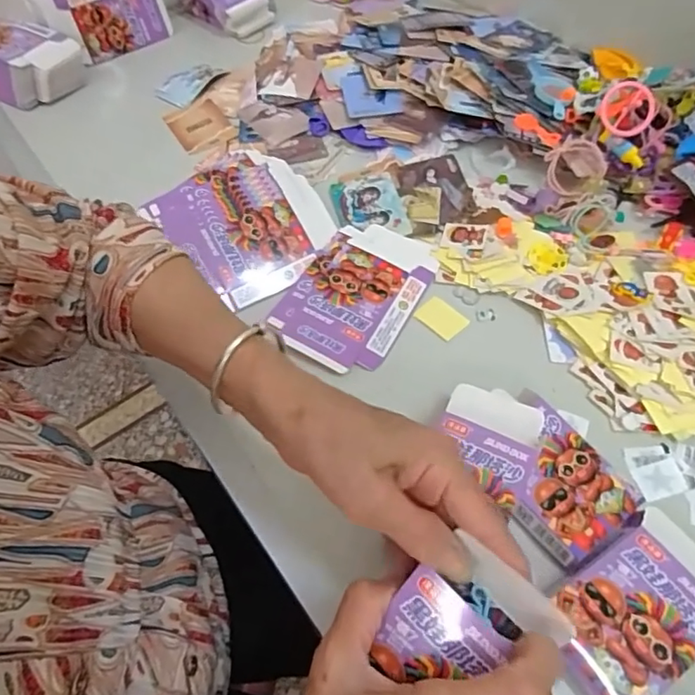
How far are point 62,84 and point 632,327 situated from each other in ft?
2.213

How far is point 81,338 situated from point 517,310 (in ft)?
1.118

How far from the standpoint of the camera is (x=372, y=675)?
0.820ft

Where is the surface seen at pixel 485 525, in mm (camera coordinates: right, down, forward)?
(63, 81, 258)

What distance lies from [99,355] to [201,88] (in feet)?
2.391

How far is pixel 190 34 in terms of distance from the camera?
768 millimetres

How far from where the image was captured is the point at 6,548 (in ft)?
0.815

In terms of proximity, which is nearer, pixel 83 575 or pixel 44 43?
pixel 83 575

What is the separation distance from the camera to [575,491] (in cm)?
36.1

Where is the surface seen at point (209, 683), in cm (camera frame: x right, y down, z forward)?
(-9.3, 22.6, 37.9)

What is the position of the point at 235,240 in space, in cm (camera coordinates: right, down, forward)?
(-10.0, -9.5, 48.6)

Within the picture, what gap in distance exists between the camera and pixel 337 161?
1.936ft

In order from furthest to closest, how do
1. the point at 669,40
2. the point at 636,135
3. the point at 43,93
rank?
the point at 669,40, the point at 43,93, the point at 636,135

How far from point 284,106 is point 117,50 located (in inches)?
10.41

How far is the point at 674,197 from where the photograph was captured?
0.525m

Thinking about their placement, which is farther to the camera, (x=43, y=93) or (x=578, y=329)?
(x=43, y=93)

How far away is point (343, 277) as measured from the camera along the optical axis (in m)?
0.480

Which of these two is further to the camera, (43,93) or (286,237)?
(43,93)

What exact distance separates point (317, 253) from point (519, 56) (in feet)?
1.204

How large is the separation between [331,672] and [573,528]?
0.579 ft

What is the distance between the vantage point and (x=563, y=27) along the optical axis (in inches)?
29.72

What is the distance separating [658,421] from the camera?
16.01 inches

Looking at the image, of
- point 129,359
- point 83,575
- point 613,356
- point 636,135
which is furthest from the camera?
point 129,359
